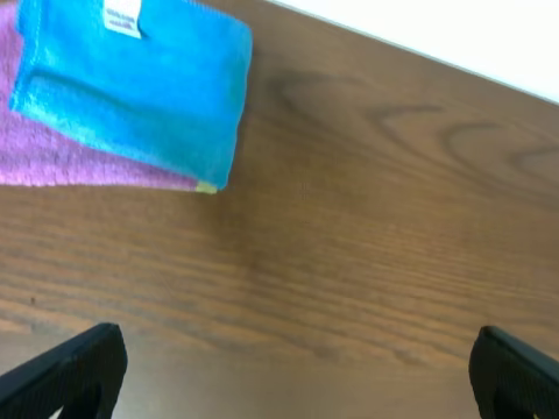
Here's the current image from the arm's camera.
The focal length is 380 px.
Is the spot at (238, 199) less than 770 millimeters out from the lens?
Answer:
Yes.
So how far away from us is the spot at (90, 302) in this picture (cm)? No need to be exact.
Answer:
About 29 centimeters.
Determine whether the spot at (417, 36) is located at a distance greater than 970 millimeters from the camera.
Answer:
No.
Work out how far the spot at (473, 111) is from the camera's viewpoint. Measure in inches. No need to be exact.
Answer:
18 inches.
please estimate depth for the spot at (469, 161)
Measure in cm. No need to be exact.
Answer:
The spot at (469, 161) sits about 43 centimeters away.
